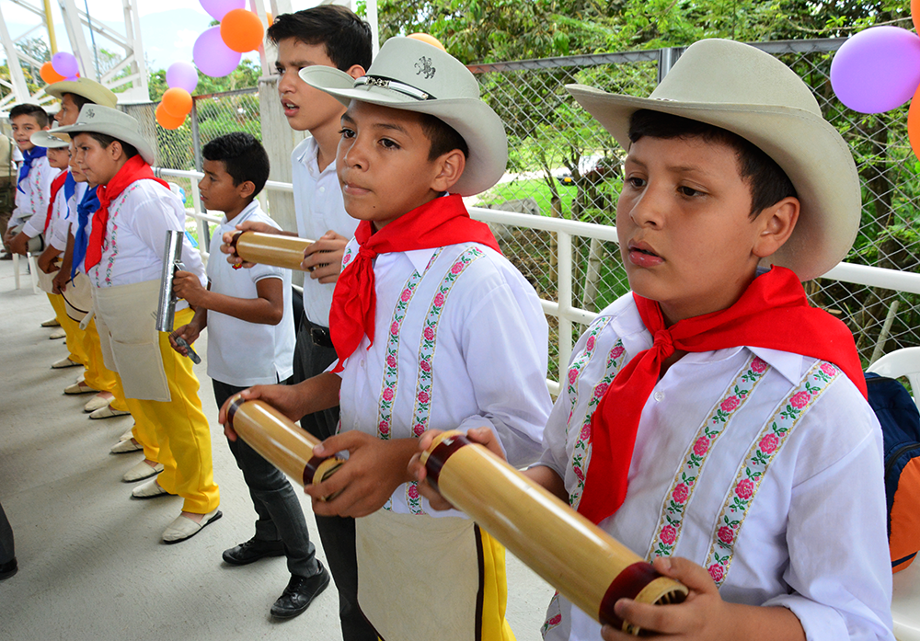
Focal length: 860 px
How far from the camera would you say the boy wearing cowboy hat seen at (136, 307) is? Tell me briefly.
252 cm.
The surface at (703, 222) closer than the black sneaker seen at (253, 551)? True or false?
true
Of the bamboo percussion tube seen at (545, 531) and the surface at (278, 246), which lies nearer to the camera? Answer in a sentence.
The bamboo percussion tube seen at (545, 531) sits closer.
